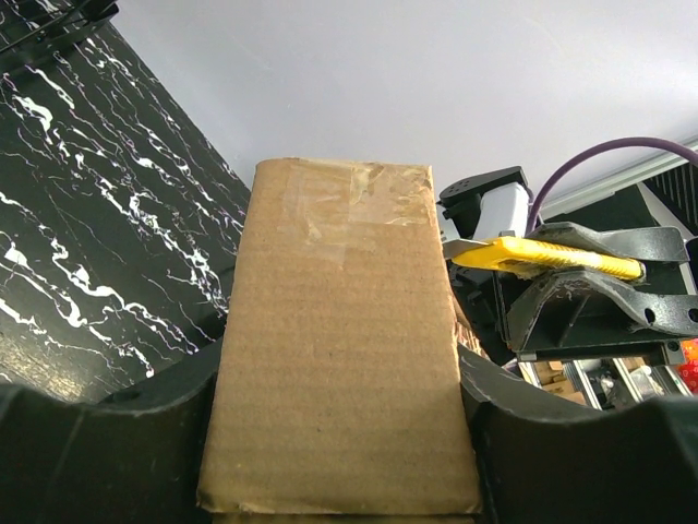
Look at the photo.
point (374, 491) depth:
8 cm
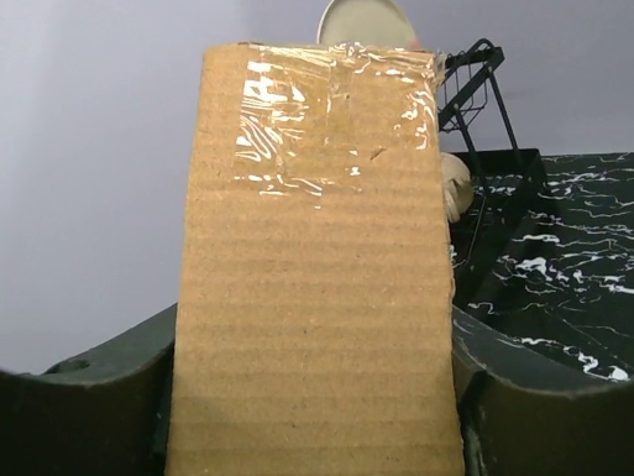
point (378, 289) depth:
9 cm
